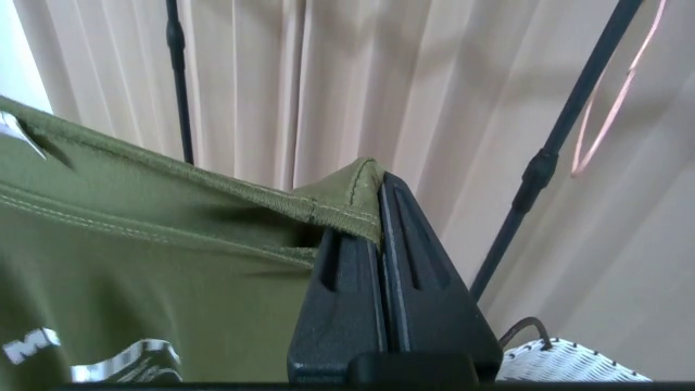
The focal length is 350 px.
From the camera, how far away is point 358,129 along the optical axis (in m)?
0.867

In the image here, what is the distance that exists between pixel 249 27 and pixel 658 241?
0.981m

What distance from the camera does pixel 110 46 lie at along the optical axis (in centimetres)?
106.8

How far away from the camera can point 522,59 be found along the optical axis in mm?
623

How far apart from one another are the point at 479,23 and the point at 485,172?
0.966ft

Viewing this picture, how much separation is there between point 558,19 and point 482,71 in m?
0.142

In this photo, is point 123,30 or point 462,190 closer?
point 462,190

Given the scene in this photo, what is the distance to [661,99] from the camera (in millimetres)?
583

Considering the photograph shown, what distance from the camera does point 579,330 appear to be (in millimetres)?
888

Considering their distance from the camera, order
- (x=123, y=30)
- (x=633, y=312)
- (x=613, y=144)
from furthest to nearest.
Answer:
(x=123, y=30)
(x=633, y=312)
(x=613, y=144)

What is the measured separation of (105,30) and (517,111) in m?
1.163

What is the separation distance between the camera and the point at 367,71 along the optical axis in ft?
2.530

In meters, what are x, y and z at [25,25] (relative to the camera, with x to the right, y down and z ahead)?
(-1.082, -0.579, 1.164)

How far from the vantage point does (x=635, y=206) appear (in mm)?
685

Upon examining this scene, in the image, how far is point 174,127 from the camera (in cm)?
115.6

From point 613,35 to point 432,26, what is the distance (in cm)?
31.0

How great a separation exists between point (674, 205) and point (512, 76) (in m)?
0.392

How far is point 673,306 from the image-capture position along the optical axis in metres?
0.761

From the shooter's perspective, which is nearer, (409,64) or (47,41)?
(409,64)

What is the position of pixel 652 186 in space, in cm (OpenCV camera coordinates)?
(56.9, -2.2, 65.5)

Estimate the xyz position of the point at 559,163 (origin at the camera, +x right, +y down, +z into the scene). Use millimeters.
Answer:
(416, -67, 690)

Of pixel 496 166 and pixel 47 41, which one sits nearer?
pixel 496 166

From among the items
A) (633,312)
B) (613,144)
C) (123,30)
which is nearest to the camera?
(613,144)
